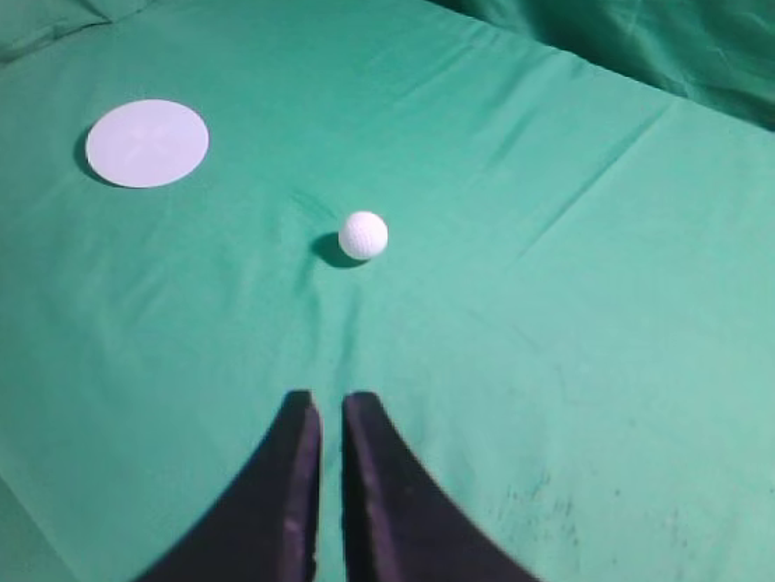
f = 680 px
How far is the ball from where the picture was taken? No need to be exact. Tell me briefly.
Answer:
It's roughly 54 cm from the lens.
distance from camera to the plate? No need to be exact. Tell me briefly.
Answer:
Maybe 69 cm.
Before I pick it up, is the ball wider than 7.4 cm? (Y/N)
Answer:
N
How far is the plate seen at (147,142) from the ball seen at (365,235)? No need to be exact. Tell me briefly.
Answer:
That's roughly 27 cm.
